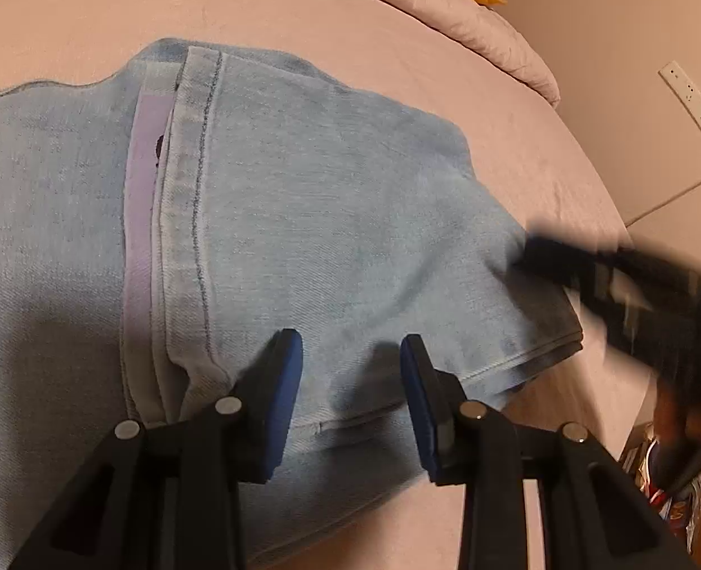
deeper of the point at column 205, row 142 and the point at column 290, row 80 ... point at column 290, row 80
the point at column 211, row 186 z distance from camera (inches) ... 4.4
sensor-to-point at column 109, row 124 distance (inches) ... 4.1
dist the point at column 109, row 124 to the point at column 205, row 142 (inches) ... 1.8
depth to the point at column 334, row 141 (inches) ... 6.0
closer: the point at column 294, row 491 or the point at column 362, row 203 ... point at column 294, row 491
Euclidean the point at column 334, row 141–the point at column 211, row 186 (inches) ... 2.7
